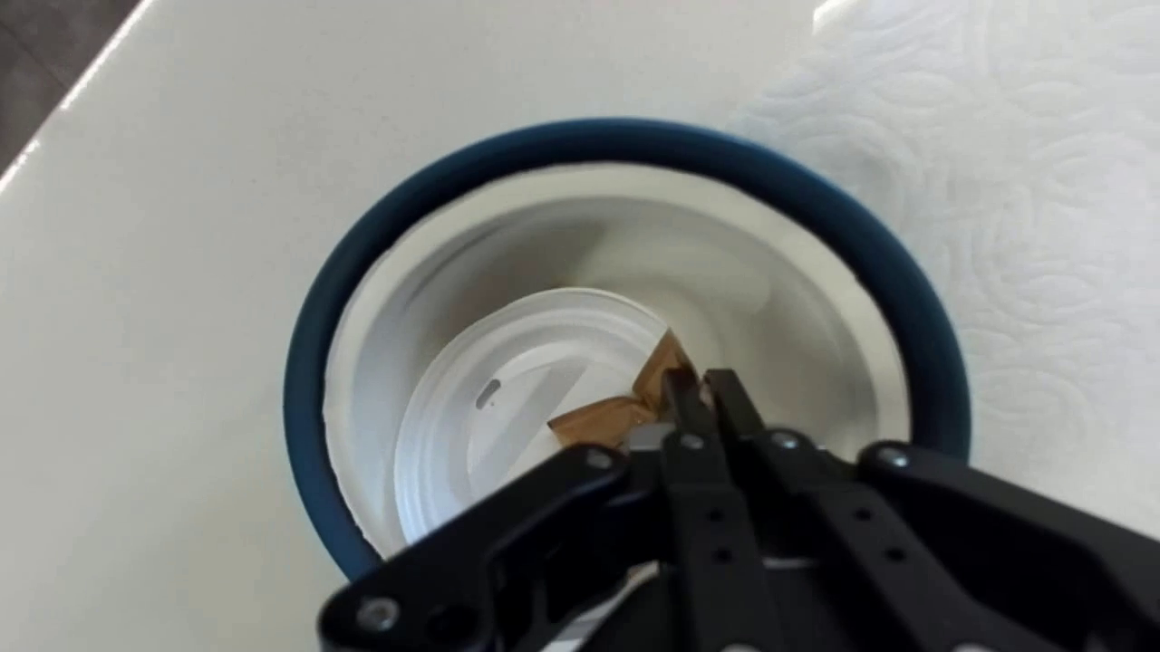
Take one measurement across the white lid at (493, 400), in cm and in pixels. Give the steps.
Real size ≈ 8.3 cm
Edges: (395, 463), (642, 306)
Size in the image = √((642 − 395)² + (463 − 306)²) = 293 px
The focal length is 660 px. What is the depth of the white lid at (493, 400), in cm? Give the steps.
Distance = focal length × real size / size in the image = 660 × 8.3 / 293 = 18.7 cm
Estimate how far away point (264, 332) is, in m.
0.24
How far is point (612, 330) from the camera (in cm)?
18.1
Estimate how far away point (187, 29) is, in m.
0.21
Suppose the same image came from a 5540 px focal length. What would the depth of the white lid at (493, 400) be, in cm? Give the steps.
Distance = focal length × real size / size in the image = 5540 × 8.3 / 293 = 156.9 cm
